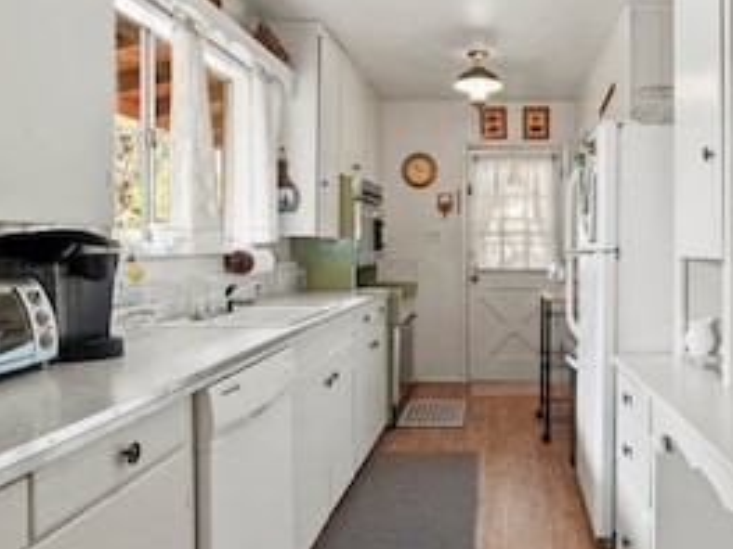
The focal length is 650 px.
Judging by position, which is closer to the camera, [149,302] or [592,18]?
[149,302]

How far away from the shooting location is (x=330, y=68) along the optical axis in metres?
4.11

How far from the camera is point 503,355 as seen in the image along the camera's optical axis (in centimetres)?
559

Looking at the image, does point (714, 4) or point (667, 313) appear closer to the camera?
point (714, 4)

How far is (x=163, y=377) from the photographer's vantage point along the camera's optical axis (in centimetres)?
159

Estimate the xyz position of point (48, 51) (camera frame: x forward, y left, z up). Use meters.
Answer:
(1.64, 0.71, 0.53)

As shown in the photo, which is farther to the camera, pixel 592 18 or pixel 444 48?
pixel 444 48

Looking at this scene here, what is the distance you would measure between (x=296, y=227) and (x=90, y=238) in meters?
2.27

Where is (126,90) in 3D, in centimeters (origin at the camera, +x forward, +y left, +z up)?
(274, 90, 74)

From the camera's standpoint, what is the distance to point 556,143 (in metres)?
5.40

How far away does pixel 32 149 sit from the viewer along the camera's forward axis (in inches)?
63.4

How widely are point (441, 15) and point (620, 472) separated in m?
2.60

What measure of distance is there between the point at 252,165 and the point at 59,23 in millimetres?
1983

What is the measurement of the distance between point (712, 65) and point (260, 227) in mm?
2538

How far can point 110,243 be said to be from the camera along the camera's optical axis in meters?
1.84

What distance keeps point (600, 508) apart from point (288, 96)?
2.83m

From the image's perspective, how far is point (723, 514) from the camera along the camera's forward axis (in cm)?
173

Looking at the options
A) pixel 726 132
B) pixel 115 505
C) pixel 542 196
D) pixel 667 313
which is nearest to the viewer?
pixel 115 505

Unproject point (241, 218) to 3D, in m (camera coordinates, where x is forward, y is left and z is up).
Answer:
(3.70, 0.63, 0.32)

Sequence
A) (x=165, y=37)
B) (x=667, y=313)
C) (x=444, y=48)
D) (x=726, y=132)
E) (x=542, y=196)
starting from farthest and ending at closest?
(x=542, y=196), (x=444, y=48), (x=165, y=37), (x=667, y=313), (x=726, y=132)

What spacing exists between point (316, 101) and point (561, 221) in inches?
99.5

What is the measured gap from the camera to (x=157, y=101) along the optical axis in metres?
2.87

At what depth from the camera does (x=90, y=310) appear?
1874 mm
